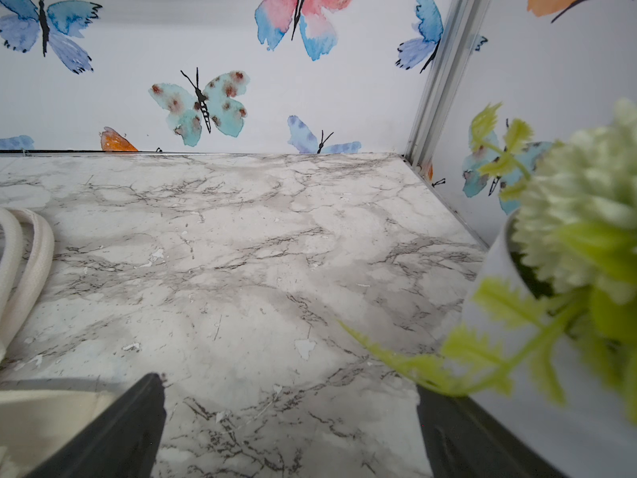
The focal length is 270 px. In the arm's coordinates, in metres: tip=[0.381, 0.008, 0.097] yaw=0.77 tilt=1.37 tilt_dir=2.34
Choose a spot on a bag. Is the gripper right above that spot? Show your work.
Bag: at (24, 413)
Where the gripper would land: (278, 467)
Error right in the image ≈ -0.140 m
Error up in the image ≈ 0.015 m
Image right, in the arm's axes = (cos(yaw), sin(yaw)) = (cos(0.77), sin(0.77)) = (0.718, 0.696)
Image up, in the arm's axes = (-sin(yaw), cos(yaw)) = (-0.696, 0.718)
Move = error right × image right + error up × image up = -0.140 × (0.718, 0.696) + 0.015 × (-0.696, 0.718) = (-0.111, -0.087) m
Goal = tip + move = (0.381, 0.008) + (-0.111, -0.087) = (0.270, -0.079) m
Length of the move = √((-0.111)² + (-0.087)²) = 0.141 m
Lined up (within 0.02 m)? 0.141 ≥ 0.02, so no
